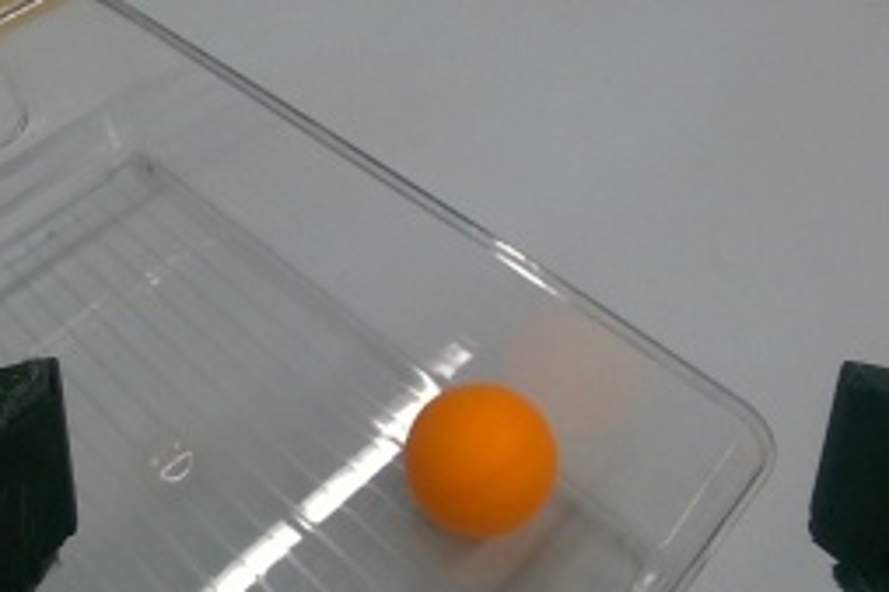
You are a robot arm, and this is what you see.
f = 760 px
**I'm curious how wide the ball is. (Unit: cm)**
3.8 cm

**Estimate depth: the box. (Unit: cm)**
24.8 cm

